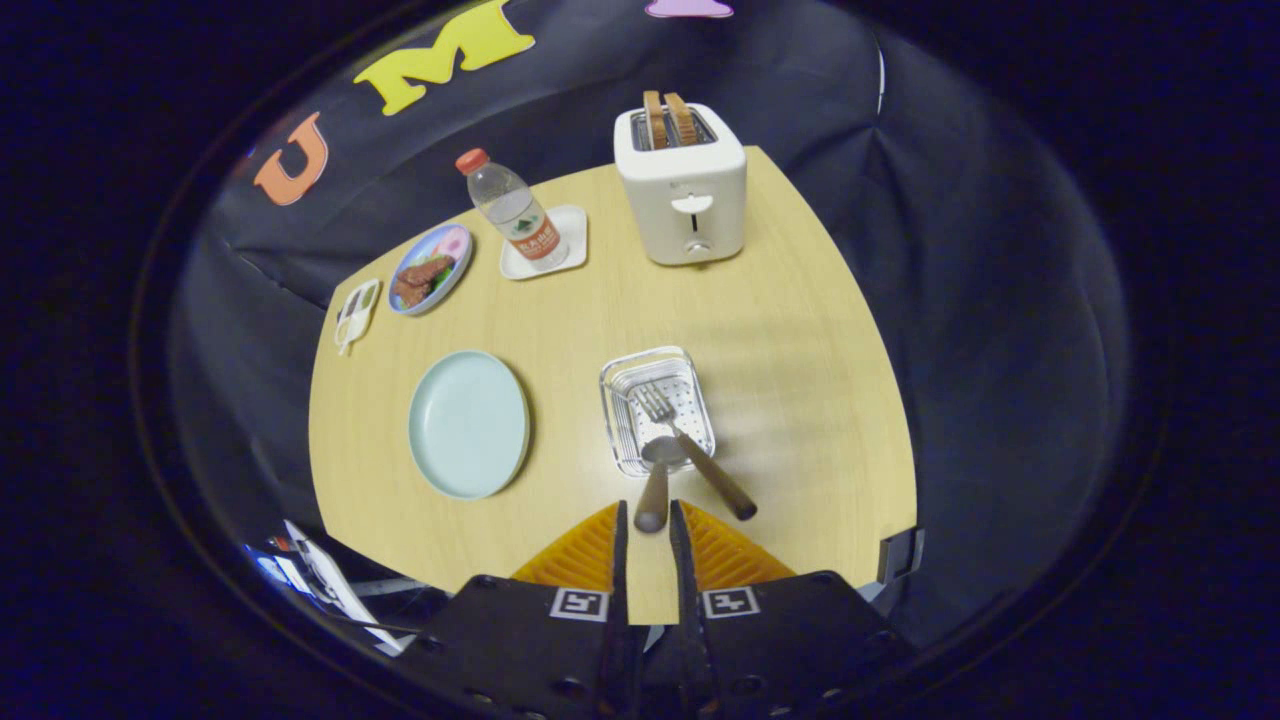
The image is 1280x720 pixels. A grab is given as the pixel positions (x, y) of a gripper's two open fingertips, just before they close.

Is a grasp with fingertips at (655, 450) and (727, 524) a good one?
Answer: No

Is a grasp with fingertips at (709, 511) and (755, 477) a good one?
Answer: Yes

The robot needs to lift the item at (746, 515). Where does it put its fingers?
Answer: [[685, 512], [758, 456]]

